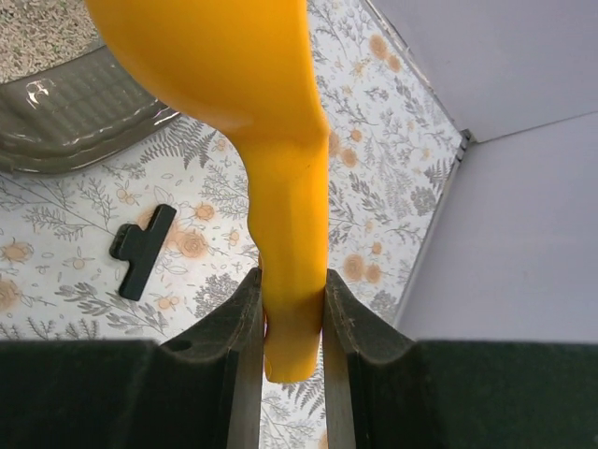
The point at (277, 89) appears at a camera distance of 8.0 centimetres.
The distance between the lens and the point at (461, 108) is 70.1 centimetres.
Checking the point at (491, 285) against the point at (105, 165), the farther from the camera turns out to be the point at (491, 285).
